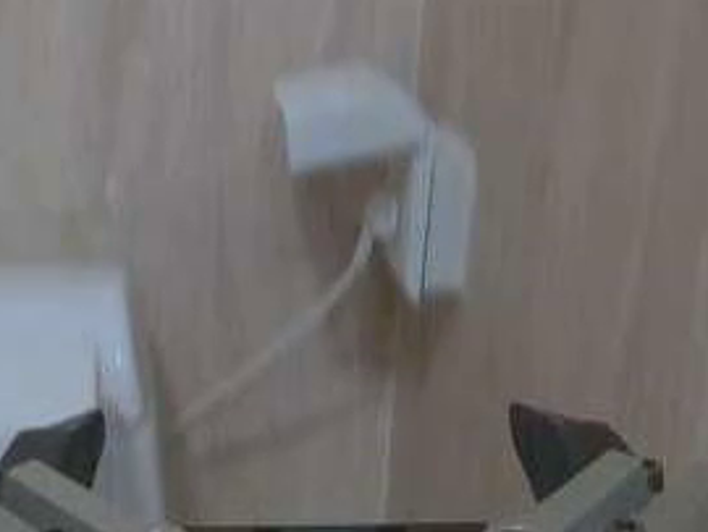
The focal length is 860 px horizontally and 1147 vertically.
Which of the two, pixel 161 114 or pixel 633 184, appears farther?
pixel 161 114

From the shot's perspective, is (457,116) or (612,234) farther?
(457,116)

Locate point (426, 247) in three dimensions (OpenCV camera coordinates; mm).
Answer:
(54, -12, 665)

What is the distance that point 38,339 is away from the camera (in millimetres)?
554

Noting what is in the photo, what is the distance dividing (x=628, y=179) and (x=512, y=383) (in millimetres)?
157

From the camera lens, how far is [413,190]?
2.154 ft

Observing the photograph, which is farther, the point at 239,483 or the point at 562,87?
the point at 239,483

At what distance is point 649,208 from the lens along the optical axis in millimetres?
479

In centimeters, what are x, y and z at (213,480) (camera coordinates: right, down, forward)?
(-13.2, 14.9, 79.8)

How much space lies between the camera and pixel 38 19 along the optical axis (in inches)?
26.70

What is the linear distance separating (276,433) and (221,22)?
0.291 meters

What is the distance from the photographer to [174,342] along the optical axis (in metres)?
0.759

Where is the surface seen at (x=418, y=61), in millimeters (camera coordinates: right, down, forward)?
(57, -140, 766)

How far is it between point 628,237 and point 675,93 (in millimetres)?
68

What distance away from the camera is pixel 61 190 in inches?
27.96

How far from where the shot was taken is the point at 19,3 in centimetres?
67.1

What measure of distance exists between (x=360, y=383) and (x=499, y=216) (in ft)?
0.786

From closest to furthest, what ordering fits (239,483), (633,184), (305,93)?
(633,184) → (305,93) → (239,483)

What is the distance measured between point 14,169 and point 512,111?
16.12 inches

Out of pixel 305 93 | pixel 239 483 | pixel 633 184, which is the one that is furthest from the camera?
pixel 239 483

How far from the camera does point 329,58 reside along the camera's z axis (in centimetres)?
74.9

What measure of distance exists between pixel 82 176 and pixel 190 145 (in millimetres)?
95

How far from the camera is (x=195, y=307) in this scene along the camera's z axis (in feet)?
2.488
